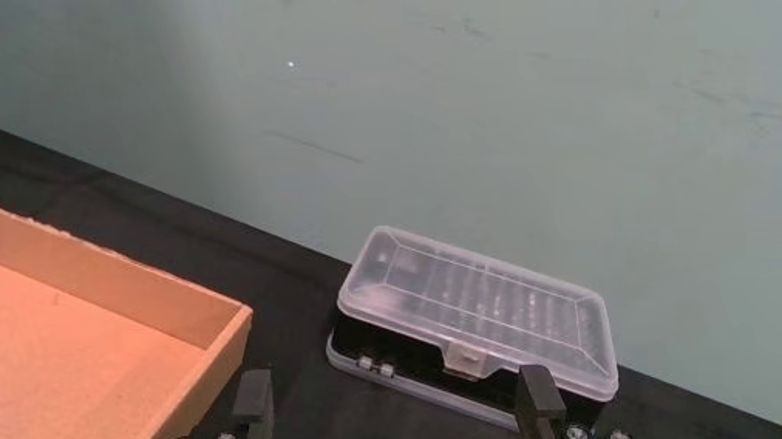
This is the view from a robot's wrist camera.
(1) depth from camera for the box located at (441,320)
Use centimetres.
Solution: 34.2
